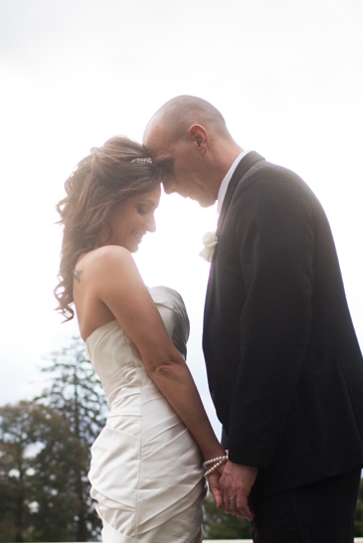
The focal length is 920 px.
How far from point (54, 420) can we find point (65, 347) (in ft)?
8.92

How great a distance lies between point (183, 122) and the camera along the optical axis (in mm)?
3028

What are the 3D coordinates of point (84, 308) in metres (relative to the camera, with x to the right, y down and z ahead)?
(-0.31, 0.12, 2.93)

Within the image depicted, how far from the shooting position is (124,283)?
284 cm

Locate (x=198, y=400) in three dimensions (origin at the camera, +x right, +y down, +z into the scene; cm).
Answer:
(5, 41, 285)

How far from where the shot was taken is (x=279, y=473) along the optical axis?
2564 mm

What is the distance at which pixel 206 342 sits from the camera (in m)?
2.83

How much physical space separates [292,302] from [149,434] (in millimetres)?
610

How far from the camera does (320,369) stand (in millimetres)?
2651

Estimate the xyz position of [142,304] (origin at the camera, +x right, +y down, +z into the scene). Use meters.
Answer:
(-0.12, 0.10, 2.82)

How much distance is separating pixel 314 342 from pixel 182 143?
0.81m

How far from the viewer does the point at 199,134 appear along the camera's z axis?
3.01 meters

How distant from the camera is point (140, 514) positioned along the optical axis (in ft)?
8.74

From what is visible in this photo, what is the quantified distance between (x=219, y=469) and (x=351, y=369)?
49 cm

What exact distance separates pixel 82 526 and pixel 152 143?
95.0 feet

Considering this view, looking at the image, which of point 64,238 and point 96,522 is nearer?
point 64,238

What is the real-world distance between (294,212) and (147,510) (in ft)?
3.20

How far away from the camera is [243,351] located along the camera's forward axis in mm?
2581

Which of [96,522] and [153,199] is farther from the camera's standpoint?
[96,522]

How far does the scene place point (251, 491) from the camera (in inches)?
103
